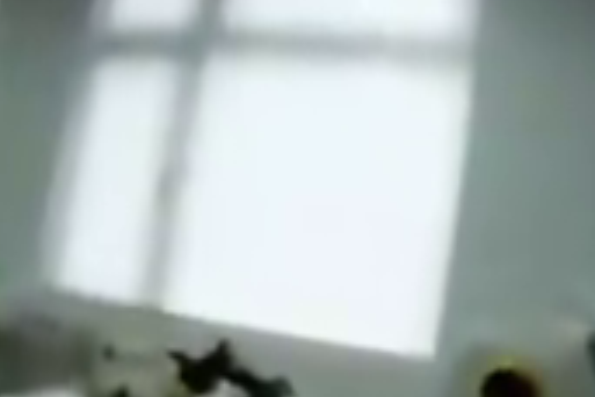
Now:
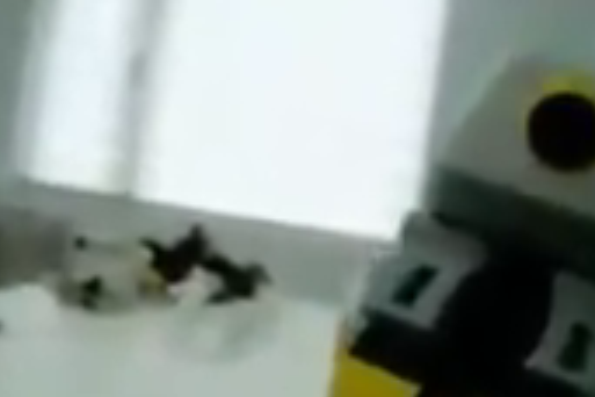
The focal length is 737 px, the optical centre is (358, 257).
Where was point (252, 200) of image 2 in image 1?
[278, 314]
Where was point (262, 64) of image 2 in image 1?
[288, 182]
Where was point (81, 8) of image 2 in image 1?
[110, 121]
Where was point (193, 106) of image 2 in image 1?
[219, 221]
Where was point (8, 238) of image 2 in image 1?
[36, 346]
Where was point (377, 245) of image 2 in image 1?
[398, 359]
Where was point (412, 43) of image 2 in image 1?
[434, 161]
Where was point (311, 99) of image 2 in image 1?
[335, 216]
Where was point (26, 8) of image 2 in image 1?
[56, 119]
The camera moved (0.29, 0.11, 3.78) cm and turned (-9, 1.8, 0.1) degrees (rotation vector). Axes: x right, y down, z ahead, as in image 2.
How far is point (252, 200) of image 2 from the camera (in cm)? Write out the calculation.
Same point in image 1: (278, 314)
Lens distortion: small
With the camera's turn undone = (278, 314) rotated by (9, -1.8, -0.1) degrees = (254, 198)
Parallax in x = 254 - 252 = 2 px, too small to triangulate
Depth by eye ≈ 253.5 cm
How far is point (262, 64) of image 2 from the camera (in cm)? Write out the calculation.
Same point in image 1: (288, 182)
Lens distortion: small
With the camera's turn undone = (288, 182) rotated by (9, -1.8, -0.1) degrees = (262, 62)
Parallax in y = 62 - 64 = -2 px, too small to triangulate
Depth by eye ≈ 249.2 cm
